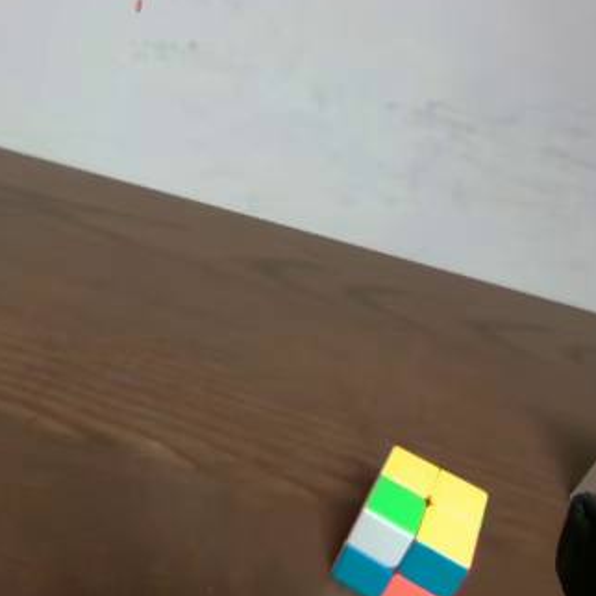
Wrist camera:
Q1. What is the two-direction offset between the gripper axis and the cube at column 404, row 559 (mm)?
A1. right: 62, down: 138

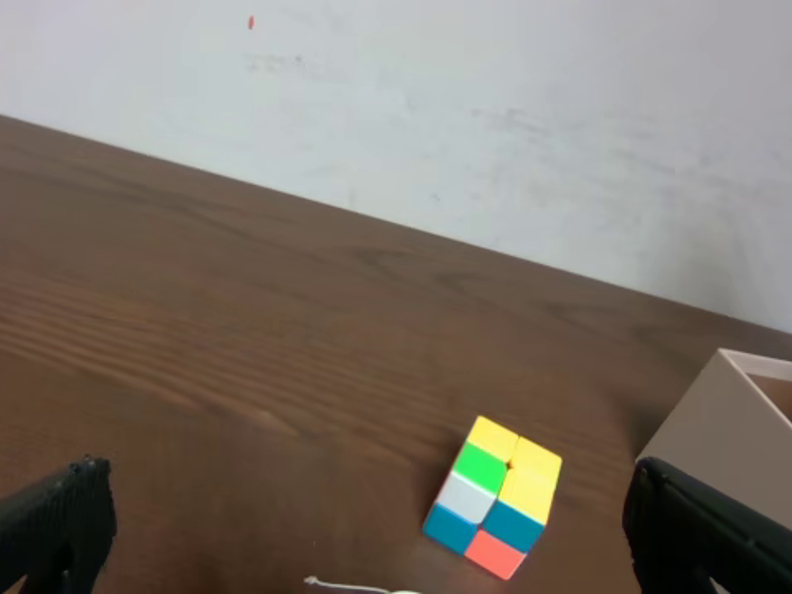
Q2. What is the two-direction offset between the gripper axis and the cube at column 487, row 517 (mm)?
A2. right: 62, down: 138

